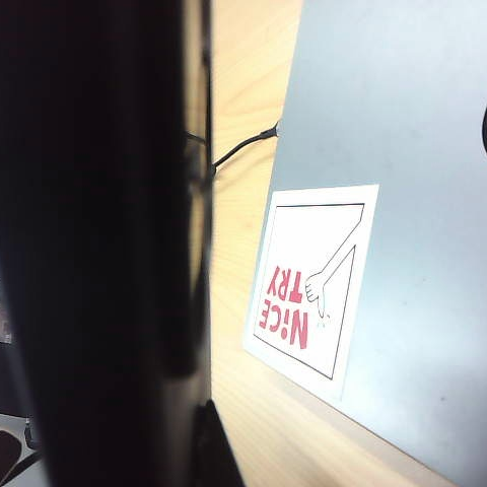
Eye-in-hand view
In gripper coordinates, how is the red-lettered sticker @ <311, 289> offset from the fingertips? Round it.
right 5 cm; down 5 cm; forward 12 cm
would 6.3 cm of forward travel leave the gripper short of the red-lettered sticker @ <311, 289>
yes
